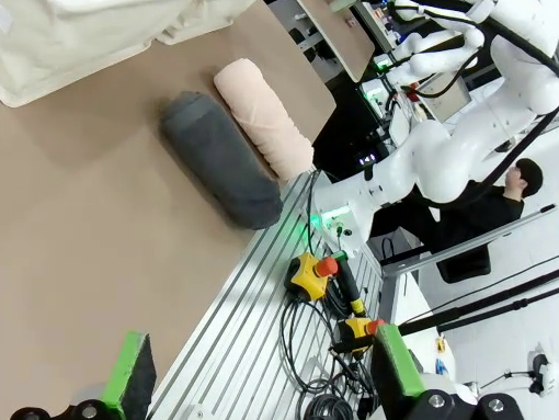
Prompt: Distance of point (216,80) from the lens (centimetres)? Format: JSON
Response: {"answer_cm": 62.8}

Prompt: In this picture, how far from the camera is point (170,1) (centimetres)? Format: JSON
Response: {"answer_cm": 41.9}

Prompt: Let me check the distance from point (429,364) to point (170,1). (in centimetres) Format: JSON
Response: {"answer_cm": 124.3}

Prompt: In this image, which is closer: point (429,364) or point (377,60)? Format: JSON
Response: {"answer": "point (429,364)"}

